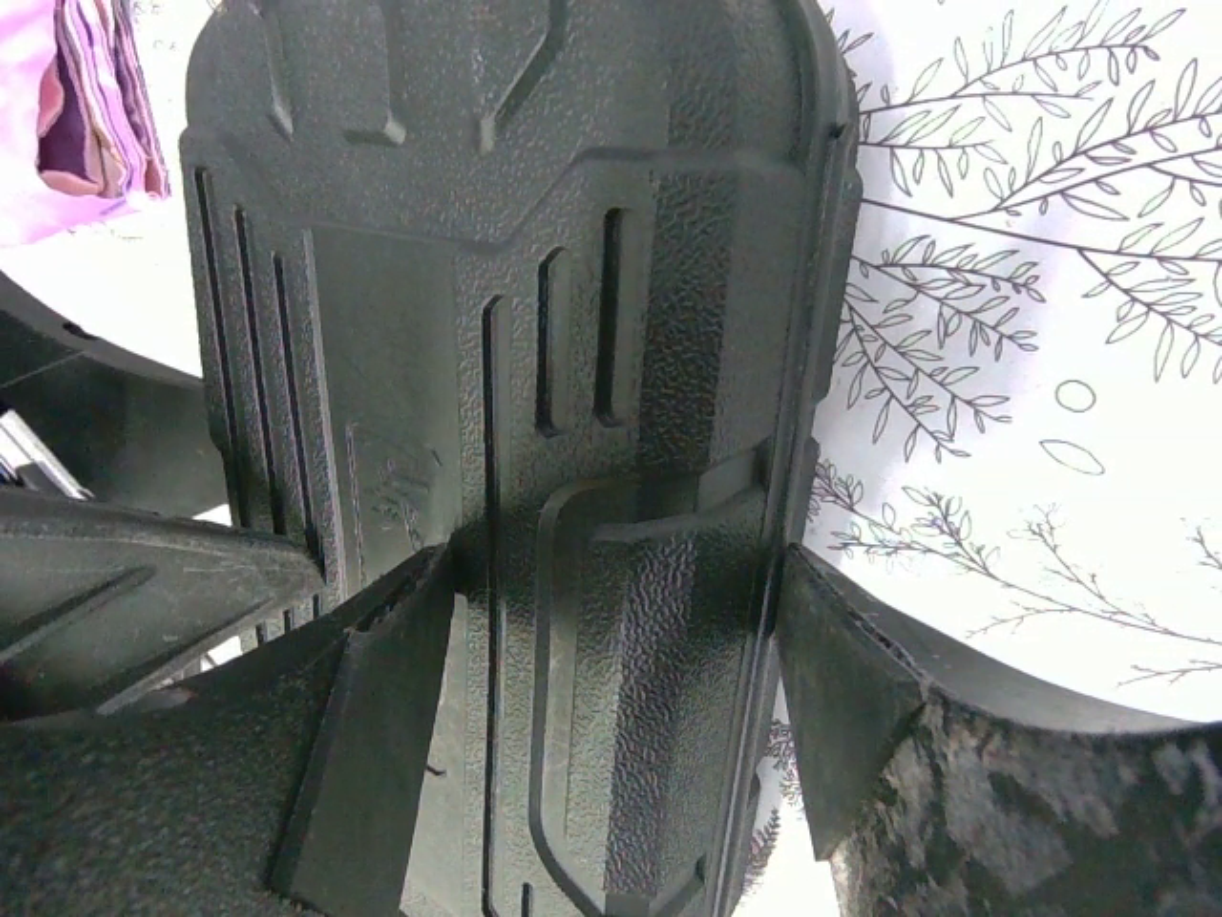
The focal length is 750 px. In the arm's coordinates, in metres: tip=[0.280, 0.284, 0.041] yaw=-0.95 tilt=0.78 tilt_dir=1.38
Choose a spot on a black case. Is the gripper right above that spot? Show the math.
Black case: pixel (520, 247)
Going straight down, the gripper lands at: (614, 560)
Error right in the image ≈ 0.001 m
Error up in the image ≈ 0.061 m
Image right, in the arm's axes = (cos(yaw), sin(yaw)) = (cos(-0.95), sin(-0.95)) = (0.582, -0.813)
Image up, in the arm's axes = (-sin(yaw), cos(yaw)) = (0.813, 0.582)
Move = error right × image right + error up × image up = 0.001 × (0.582, -0.813) + 0.061 × (0.813, 0.582) = (0.050, 0.035) m
Goal = tip + move = (0.280, 0.284) + (0.050, 0.035) = (0.330, 0.319) m
Length of the move = √(0.050² + 0.035²) = 0.061 m
Lined up (within 0.02 m)? 0.061 ≥ 0.02, so no
